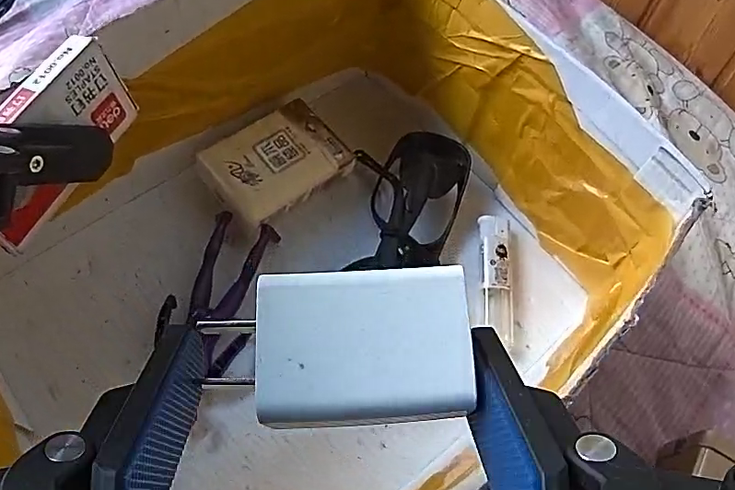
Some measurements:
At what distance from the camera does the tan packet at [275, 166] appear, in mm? 291 mm
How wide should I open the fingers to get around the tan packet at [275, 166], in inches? 2.8 in
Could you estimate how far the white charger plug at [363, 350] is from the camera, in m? 0.104 m
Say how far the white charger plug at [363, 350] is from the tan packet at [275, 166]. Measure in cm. 19.5 cm
